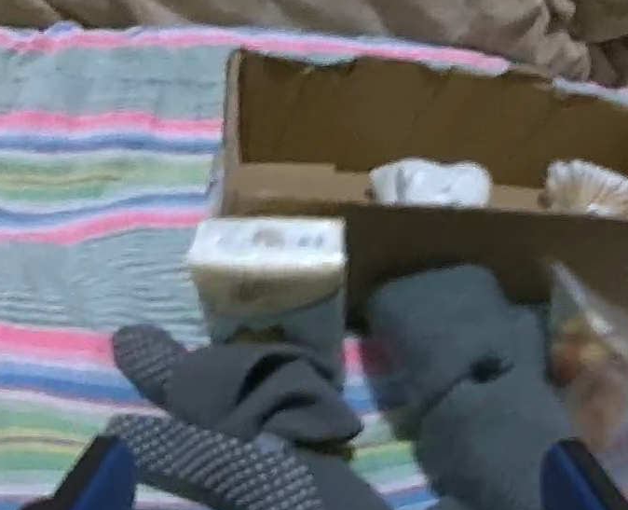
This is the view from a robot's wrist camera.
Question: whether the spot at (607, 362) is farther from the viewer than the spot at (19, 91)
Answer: no

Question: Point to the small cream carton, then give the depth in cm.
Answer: (268, 267), 16.1 cm

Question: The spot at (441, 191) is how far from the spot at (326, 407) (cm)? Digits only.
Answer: 12.6

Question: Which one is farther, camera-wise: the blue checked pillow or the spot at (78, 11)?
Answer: not in view

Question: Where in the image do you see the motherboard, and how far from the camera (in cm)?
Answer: not in view

